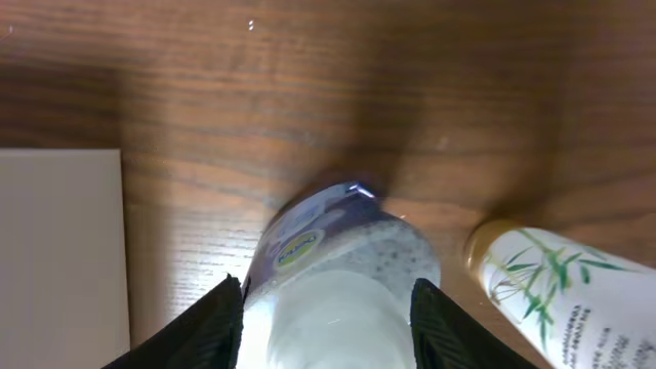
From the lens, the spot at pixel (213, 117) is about 20.5 cm away.
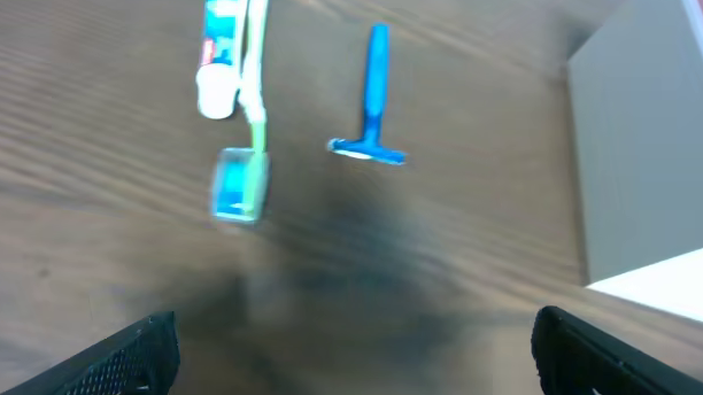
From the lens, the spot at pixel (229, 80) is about 20.2 cm away.
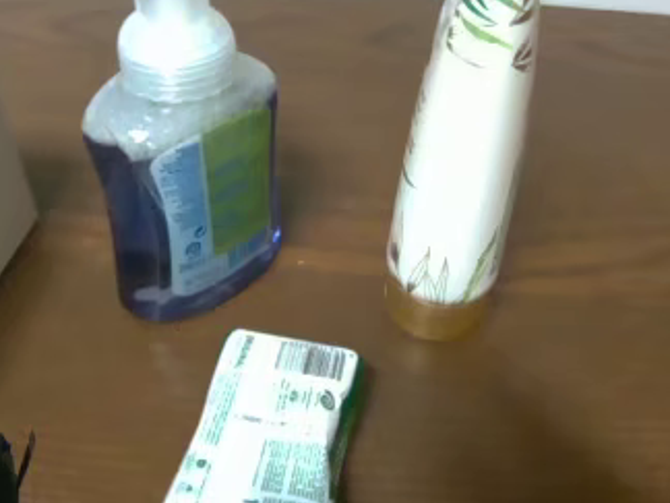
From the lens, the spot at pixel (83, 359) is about 28.3 cm away.
